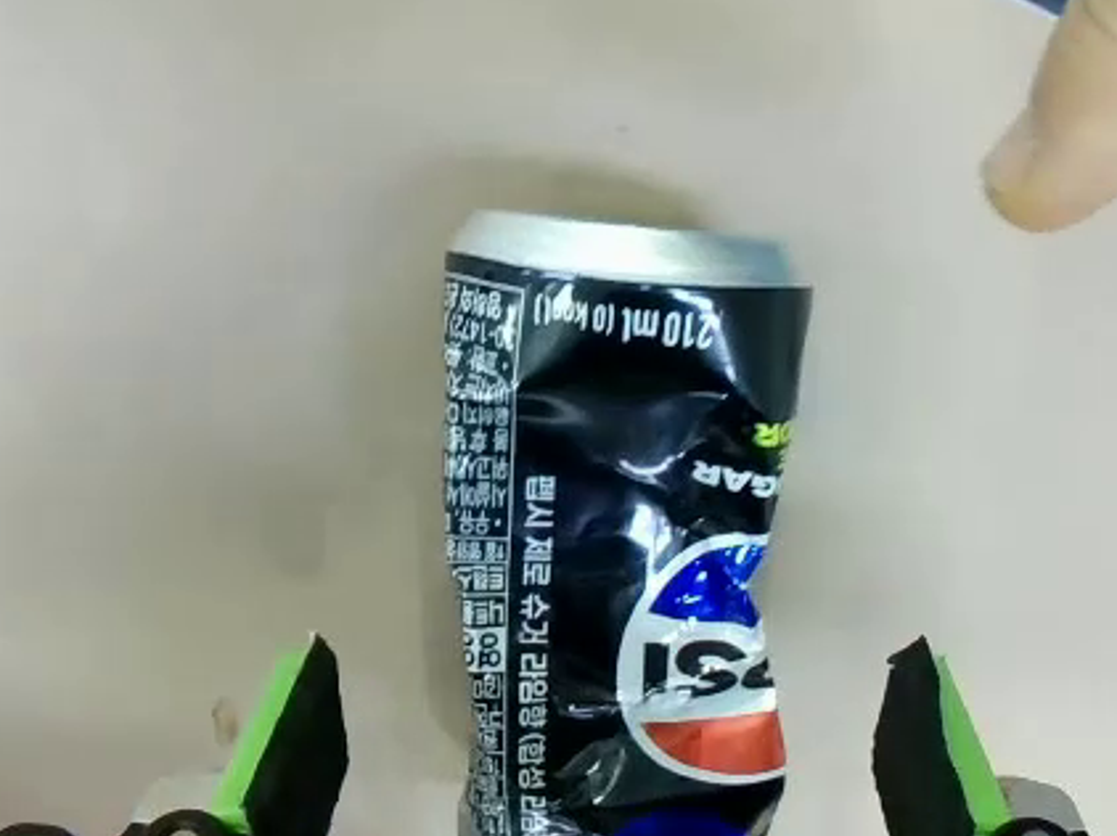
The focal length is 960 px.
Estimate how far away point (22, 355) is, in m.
0.14
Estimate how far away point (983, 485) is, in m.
0.18
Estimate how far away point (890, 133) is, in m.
0.16
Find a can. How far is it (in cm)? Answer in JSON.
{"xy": [623, 361], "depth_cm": 11.5}
